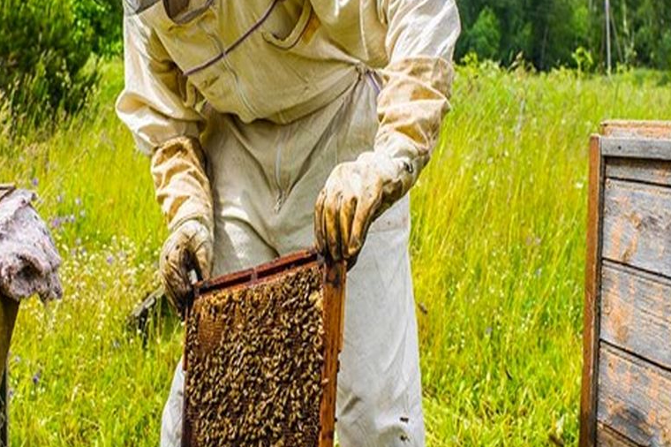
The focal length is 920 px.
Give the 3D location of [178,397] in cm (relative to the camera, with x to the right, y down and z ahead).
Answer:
(-38, 42, 222)

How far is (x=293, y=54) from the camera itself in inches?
83.8

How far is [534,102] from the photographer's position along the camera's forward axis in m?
6.71

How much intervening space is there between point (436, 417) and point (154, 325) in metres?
1.24

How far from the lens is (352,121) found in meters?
2.21

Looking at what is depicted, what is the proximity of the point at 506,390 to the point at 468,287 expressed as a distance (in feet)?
1.84

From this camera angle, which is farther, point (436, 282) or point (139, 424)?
point (436, 282)

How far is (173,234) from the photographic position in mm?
2129

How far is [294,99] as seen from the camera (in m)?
2.16

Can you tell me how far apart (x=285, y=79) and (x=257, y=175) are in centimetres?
27

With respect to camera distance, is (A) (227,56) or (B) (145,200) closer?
(A) (227,56)

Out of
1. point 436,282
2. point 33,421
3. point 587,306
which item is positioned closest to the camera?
point 587,306

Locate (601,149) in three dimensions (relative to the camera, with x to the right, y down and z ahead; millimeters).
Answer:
(666, -186, 2380)

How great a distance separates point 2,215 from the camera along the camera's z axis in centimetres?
166

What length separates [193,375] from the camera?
6.37ft

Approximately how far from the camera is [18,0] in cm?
698

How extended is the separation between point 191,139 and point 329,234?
0.82 metres

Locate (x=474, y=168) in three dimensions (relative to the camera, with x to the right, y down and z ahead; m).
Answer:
(0.72, -0.29, 4.85)

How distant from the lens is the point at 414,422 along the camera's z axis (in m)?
2.12

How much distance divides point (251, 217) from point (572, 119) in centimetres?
443

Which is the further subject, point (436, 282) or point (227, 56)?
point (436, 282)

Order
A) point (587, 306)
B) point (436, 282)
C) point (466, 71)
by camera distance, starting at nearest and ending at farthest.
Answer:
point (587, 306), point (436, 282), point (466, 71)

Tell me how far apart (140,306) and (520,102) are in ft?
11.4
